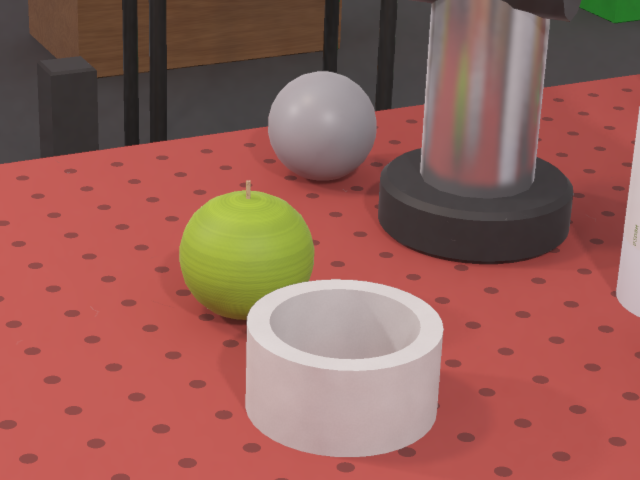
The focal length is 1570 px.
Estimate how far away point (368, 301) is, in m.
0.821
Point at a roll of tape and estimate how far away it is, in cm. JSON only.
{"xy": [343, 389], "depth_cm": 74.6}
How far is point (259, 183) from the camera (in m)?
1.073
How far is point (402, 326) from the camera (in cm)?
81.2
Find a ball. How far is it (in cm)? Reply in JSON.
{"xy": [322, 126], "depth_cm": 103.6}
